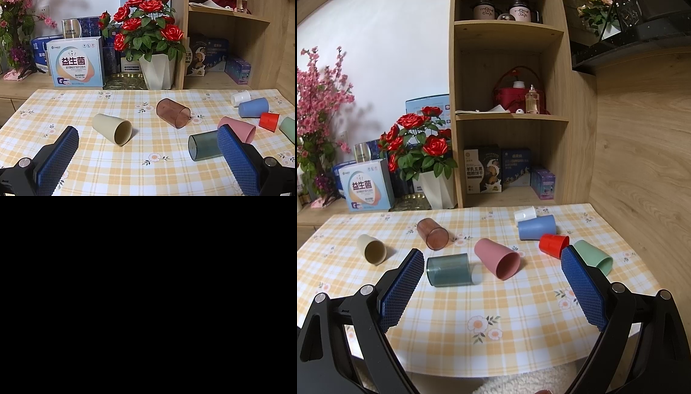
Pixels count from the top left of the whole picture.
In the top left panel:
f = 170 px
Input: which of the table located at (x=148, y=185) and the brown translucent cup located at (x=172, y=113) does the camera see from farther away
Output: the brown translucent cup
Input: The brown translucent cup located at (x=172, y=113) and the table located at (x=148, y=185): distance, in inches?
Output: approximately 8.7 inches
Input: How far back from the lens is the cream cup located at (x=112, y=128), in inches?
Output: approximately 16.4 inches
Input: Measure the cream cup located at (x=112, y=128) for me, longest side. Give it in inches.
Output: approximately 4.9 inches
